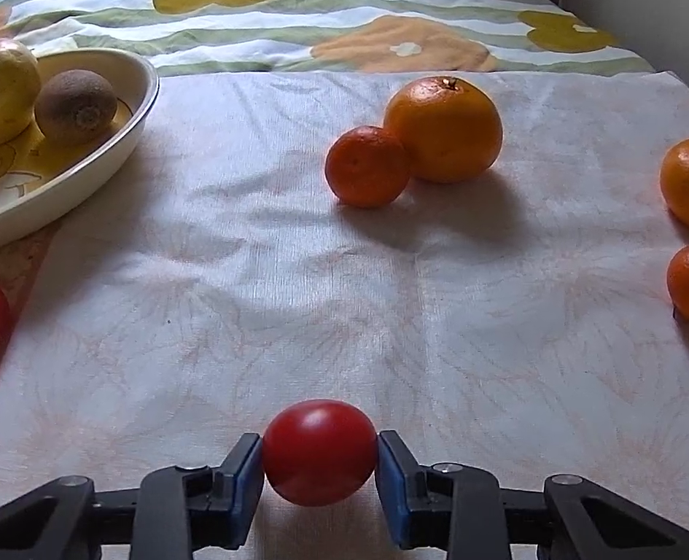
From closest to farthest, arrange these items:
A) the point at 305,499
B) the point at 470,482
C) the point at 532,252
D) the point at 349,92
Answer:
the point at 470,482, the point at 305,499, the point at 532,252, the point at 349,92

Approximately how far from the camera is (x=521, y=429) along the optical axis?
0.595ft

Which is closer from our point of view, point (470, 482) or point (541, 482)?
point (470, 482)

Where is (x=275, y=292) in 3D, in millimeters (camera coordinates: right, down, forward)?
(-28, 5, 220)

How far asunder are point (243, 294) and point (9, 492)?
12.1 centimetres

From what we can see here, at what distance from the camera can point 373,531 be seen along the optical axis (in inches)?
6.07

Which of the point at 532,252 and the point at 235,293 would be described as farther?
the point at 532,252

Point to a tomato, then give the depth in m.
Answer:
[319,453], 0.134 m

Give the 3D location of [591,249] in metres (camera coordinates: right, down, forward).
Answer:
(0.121, -0.017, 0.248)

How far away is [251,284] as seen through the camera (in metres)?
0.222

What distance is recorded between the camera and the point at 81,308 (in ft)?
0.694

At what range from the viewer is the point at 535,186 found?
279 mm

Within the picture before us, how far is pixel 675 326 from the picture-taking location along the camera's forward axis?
216mm

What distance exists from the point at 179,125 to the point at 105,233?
97mm

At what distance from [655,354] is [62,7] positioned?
1214mm

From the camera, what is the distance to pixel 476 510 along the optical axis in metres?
0.086

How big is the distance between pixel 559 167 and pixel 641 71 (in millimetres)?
662

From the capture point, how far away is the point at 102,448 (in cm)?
17.0
